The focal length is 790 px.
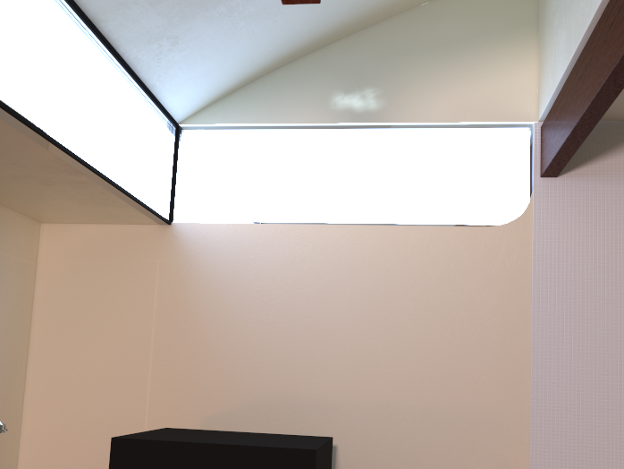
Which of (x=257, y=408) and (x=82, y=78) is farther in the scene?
(x=257, y=408)

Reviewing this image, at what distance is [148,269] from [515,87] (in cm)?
232

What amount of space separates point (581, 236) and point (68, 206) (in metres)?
2.75

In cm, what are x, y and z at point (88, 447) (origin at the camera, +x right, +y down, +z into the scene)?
(-127, 121, 438)

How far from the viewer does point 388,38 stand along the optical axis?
15.5 ft

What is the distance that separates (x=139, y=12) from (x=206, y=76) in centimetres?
86

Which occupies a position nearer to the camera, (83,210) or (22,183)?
(22,183)

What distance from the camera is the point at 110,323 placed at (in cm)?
451

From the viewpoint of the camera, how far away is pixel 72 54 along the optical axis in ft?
11.0

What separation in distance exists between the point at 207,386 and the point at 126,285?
2.49ft

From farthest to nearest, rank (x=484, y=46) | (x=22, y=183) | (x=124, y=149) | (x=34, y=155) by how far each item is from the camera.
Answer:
1. (x=484, y=46)
2. (x=124, y=149)
3. (x=22, y=183)
4. (x=34, y=155)

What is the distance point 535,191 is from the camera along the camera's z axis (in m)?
4.40

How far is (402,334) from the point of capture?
4.31m

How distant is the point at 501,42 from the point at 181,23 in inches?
74.1

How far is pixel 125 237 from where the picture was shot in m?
4.61

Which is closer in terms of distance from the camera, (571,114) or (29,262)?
(571,114)

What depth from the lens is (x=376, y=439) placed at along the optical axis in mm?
4224

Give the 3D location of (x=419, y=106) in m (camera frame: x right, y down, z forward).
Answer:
(0.61, -0.72, 4.60)

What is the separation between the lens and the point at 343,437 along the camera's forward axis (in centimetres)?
424

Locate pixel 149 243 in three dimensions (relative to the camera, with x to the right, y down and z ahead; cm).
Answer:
(-95, 5, 458)

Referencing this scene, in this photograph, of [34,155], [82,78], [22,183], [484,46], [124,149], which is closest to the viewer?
[34,155]

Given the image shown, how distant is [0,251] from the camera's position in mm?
4203

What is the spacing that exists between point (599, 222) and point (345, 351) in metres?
1.52
